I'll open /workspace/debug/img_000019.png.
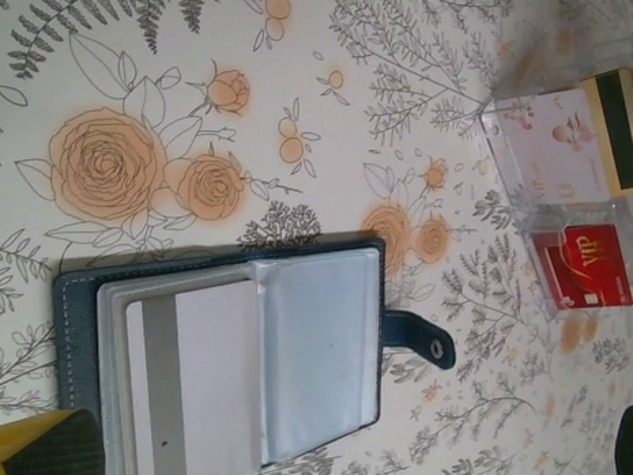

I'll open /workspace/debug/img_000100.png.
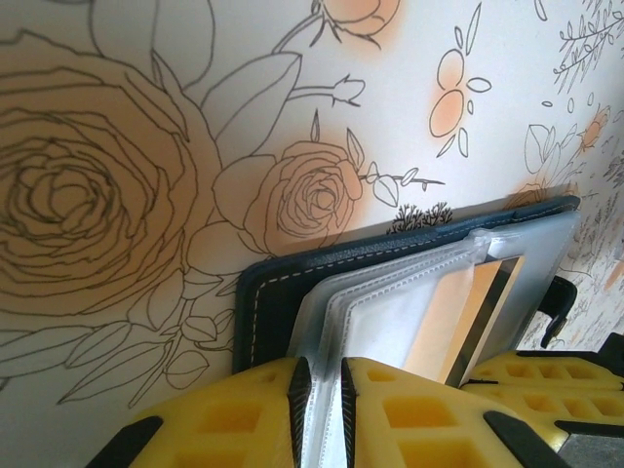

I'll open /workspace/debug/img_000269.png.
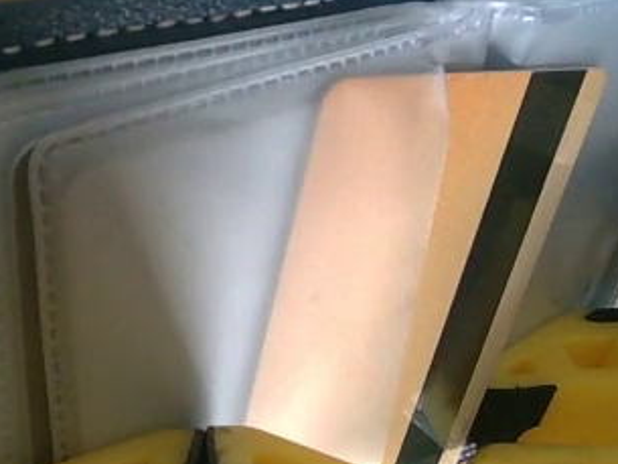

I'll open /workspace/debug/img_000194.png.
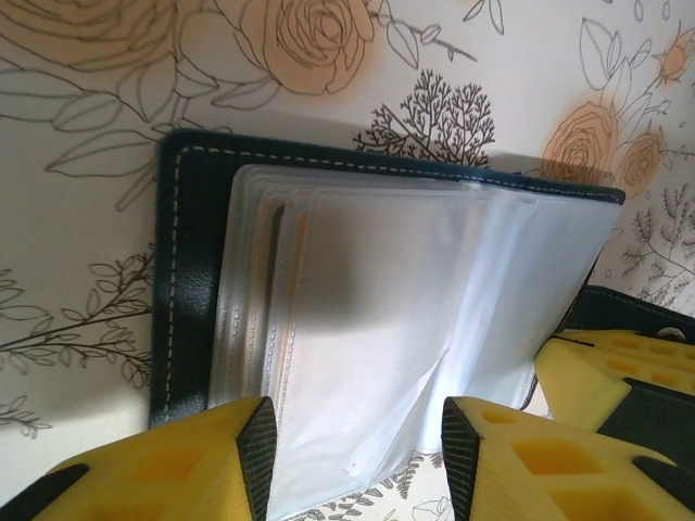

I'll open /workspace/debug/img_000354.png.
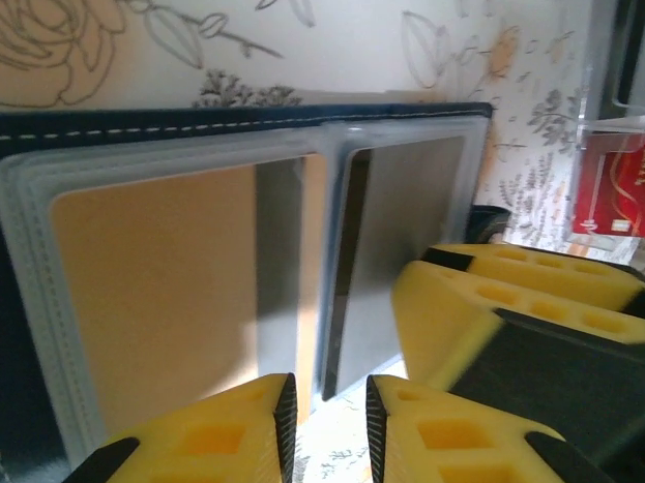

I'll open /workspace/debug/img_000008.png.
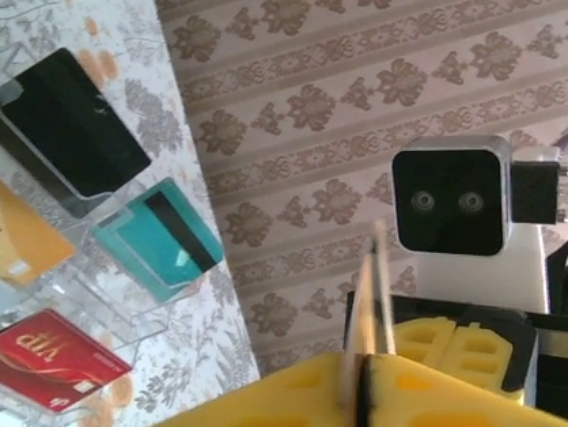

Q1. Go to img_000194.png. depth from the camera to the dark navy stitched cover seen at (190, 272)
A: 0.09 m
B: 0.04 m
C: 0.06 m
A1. A

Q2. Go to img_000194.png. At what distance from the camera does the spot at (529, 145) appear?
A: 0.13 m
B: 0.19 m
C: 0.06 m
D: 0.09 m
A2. A

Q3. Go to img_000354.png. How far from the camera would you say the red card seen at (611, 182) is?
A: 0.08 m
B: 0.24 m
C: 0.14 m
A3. B

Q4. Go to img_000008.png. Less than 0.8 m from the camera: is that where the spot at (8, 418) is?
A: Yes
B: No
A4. A

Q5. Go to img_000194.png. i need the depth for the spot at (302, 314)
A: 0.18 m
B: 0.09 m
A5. B

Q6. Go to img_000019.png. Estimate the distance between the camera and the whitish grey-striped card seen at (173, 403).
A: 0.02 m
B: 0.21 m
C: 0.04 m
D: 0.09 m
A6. B

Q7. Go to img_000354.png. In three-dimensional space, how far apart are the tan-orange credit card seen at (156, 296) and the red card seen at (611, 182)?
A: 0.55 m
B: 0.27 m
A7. B

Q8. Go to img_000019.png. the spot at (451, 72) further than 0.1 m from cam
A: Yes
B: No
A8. A

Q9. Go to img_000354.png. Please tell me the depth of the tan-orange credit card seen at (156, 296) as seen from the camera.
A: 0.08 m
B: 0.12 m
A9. A

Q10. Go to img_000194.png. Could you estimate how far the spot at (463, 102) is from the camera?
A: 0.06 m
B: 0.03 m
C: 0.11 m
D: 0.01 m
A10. C

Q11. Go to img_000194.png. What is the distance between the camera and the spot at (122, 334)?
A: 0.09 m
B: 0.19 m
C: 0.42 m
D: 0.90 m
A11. A

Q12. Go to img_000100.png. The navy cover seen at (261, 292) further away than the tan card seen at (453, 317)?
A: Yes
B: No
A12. B

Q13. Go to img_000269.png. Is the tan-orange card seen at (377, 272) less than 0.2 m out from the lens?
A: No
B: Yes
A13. B

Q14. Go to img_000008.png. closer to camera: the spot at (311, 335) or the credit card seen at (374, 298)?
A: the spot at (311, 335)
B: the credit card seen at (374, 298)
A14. B

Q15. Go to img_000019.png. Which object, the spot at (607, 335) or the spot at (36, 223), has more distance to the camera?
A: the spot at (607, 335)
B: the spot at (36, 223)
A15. A

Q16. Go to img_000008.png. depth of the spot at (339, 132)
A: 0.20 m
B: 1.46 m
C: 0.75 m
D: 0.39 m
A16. C

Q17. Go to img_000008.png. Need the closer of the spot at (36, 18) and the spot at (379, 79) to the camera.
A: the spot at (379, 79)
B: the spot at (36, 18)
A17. B

